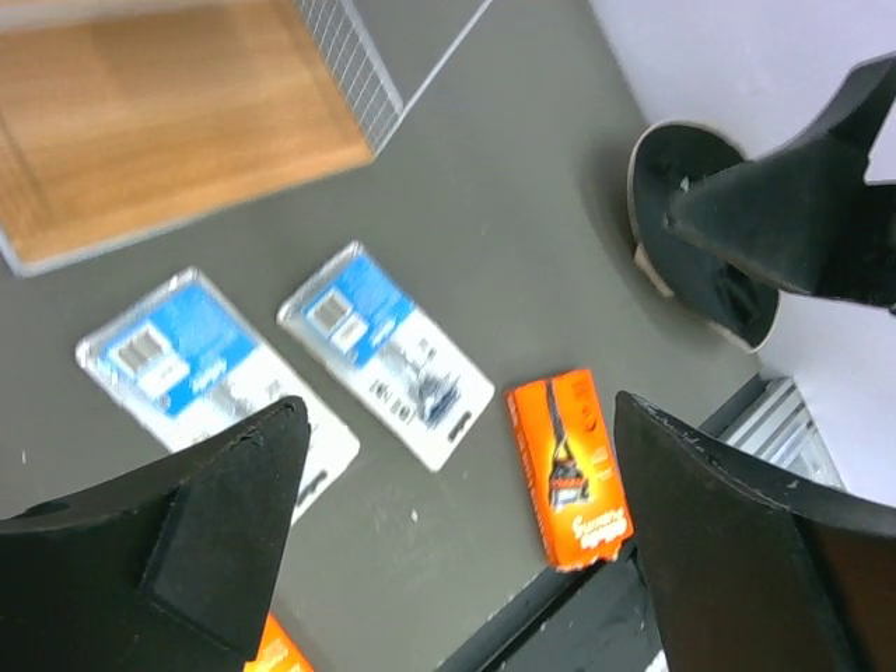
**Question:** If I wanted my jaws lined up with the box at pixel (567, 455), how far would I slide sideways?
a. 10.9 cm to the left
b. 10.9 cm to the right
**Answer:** b

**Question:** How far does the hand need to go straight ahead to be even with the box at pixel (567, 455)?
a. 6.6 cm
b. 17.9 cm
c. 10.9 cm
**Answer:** b

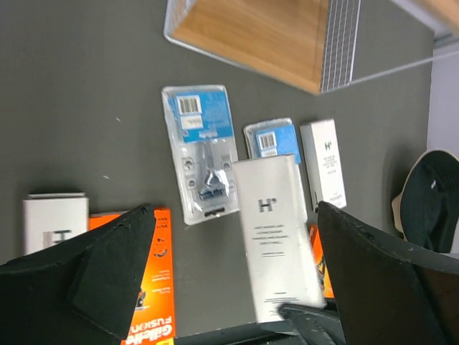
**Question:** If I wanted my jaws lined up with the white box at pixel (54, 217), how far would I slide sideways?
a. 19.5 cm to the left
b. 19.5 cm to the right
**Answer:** a

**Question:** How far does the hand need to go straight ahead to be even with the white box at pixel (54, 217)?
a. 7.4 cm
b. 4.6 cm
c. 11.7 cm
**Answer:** a

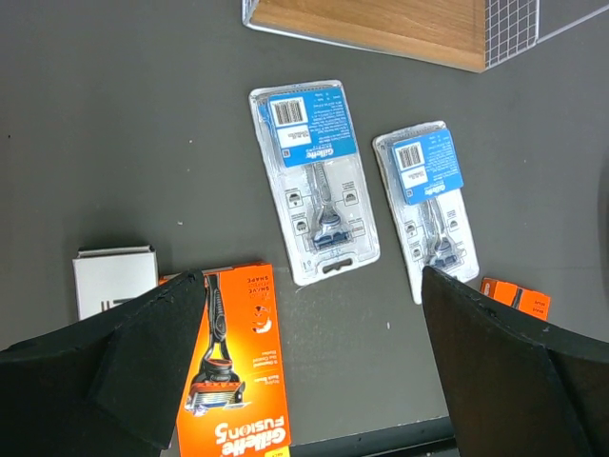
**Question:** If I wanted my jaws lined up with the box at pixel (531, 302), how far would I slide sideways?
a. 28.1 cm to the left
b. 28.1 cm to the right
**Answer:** b

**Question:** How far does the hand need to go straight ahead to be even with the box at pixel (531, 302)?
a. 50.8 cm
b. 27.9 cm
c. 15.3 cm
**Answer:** c

